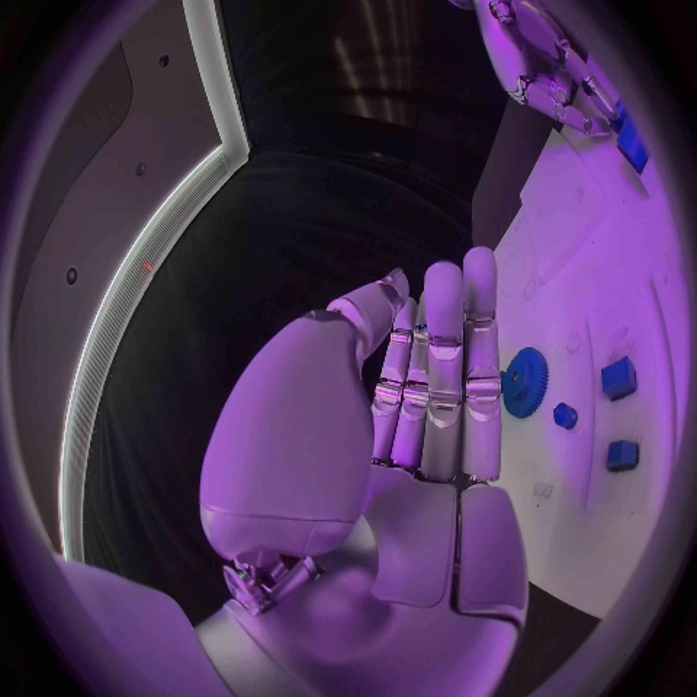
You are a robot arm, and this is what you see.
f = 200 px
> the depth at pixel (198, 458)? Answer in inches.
approx. 23.0in
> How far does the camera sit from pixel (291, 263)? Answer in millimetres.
approx. 821mm
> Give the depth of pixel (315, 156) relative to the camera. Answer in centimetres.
approx. 101.1cm
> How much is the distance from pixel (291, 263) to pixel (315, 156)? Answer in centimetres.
approx. 69.1cm
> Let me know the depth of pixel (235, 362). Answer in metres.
approx. 0.710m
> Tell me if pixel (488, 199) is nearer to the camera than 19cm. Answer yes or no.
no
